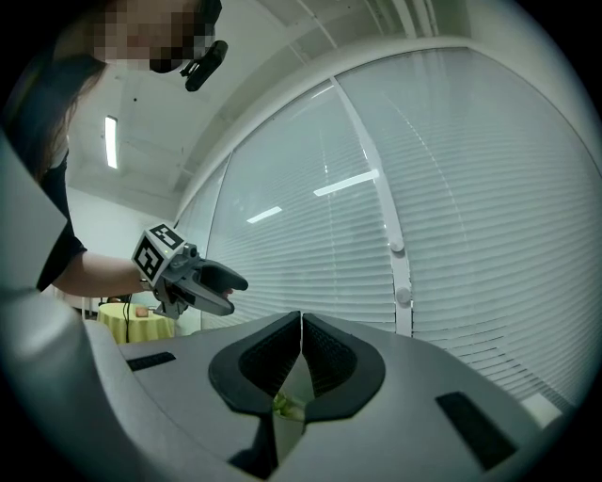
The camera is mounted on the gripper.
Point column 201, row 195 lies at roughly 1.519 metres from the camera.
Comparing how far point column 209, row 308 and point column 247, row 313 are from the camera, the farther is point column 247, row 313.
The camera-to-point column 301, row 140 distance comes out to 0.619 metres.
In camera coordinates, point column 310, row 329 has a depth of 0.086 metres.
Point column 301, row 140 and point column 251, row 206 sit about 0.416 metres from each other.
